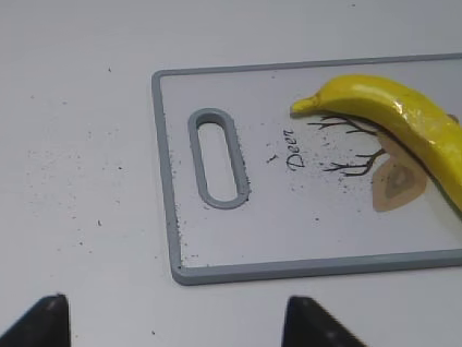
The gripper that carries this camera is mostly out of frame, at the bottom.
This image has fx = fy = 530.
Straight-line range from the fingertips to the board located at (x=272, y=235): 28.3 cm.
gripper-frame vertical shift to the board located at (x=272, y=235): 9.3 cm down.
